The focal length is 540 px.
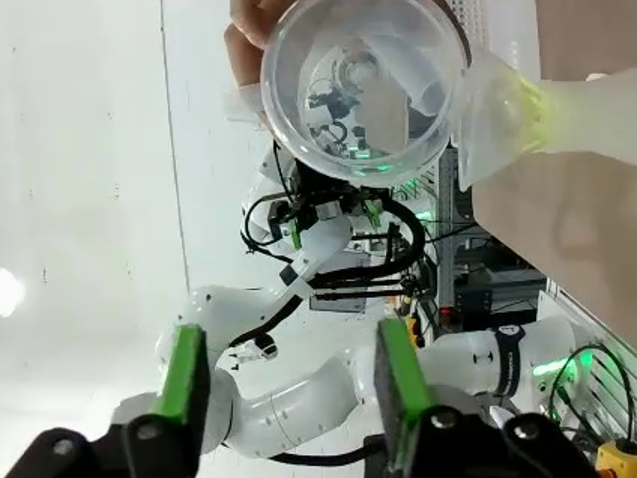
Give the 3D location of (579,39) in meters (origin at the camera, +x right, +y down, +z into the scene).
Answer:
(0.304, -0.221, 0.548)

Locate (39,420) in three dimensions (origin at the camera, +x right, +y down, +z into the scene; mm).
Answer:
(-2146, 1459, 3727)

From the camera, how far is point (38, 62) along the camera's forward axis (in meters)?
4.076

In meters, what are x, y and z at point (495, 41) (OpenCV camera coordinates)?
(0.290, -0.313, 0.810)

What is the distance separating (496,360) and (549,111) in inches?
24.69

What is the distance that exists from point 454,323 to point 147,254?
11.244ft

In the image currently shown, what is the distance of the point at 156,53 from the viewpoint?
4253 mm

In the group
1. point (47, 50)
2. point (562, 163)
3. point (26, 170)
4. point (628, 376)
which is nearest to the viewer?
point (562, 163)

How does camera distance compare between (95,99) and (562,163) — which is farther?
(95,99)

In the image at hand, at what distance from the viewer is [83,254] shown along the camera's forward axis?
4.765 meters

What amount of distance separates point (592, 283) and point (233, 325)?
548 mm

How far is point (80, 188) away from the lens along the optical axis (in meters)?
4.546

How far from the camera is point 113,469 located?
3.73 inches

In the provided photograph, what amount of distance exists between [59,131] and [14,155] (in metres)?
0.503

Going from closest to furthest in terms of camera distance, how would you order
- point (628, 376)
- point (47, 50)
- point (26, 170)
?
1. point (628, 376)
2. point (47, 50)
3. point (26, 170)

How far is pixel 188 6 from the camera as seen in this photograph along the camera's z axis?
4155 millimetres

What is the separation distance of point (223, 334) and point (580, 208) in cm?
57.0

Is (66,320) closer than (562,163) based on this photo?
No

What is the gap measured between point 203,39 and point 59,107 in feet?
4.578

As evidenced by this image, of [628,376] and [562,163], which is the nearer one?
[562,163]

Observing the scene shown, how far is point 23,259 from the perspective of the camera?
183.44 inches

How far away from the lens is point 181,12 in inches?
163.93

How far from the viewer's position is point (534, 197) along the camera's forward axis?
2.424 feet
